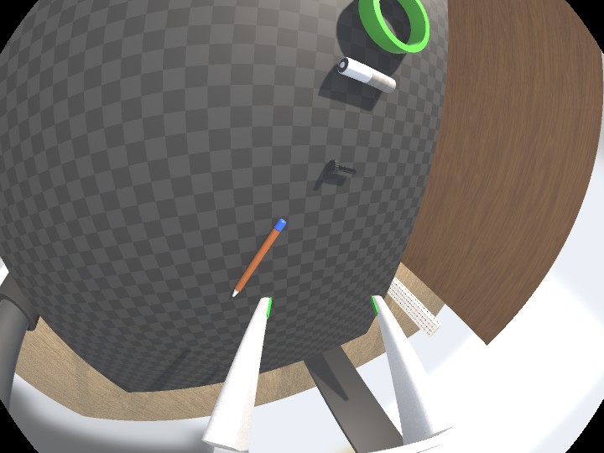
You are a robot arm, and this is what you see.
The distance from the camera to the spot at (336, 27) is 144 mm.
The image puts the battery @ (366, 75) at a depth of 166 mm.
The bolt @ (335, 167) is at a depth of 211 mm.
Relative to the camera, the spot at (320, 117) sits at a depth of 192 mm.
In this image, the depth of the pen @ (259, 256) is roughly 237 mm.
